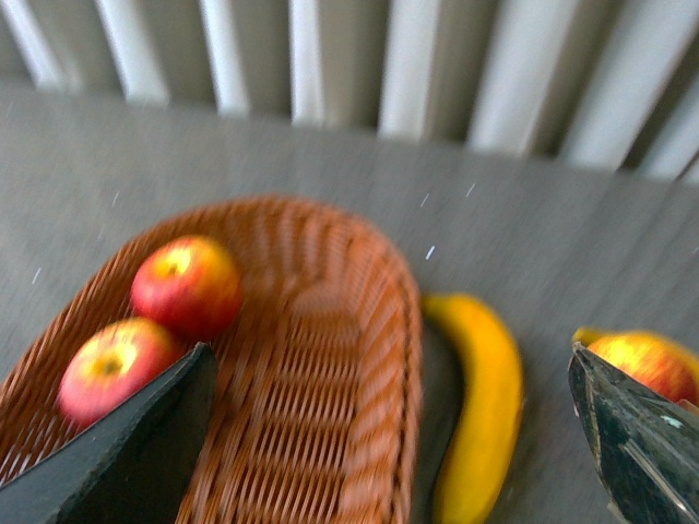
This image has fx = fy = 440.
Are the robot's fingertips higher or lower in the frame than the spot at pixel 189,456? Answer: higher
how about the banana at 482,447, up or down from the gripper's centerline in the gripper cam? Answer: down
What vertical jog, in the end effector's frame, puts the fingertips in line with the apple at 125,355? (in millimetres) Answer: down: 103
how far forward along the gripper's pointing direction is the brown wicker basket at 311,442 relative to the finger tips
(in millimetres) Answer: 112
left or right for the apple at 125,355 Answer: left
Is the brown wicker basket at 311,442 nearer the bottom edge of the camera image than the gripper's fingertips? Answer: yes
